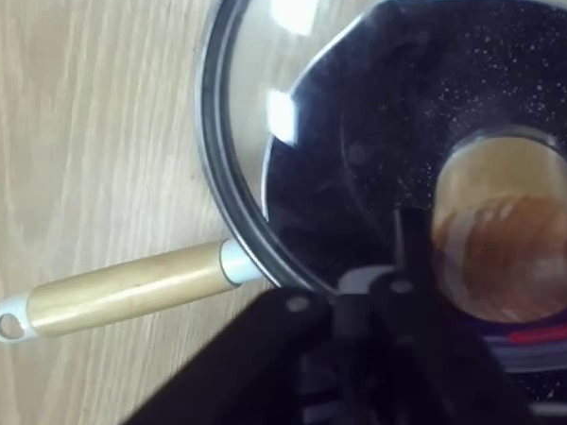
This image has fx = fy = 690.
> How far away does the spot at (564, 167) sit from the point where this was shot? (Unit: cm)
Along the camera's viewing axis, the spot at (564, 167) is 16 centimetres out.
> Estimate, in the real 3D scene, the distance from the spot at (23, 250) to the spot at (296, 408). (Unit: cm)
The straight-line distance between the spot at (23, 250) and the spot at (296, 408) is 37 centimetres.
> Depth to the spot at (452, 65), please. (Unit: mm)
From the viewpoint of this photo, the spot at (452, 65) is 179 millimetres away.
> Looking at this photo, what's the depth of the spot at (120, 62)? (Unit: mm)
Looking through the camera, the spot at (120, 62) is about 362 millimetres away.
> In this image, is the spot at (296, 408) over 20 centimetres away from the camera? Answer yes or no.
No
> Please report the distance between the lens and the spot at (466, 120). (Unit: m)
The camera is separated from the spot at (466, 120) by 0.18 metres.
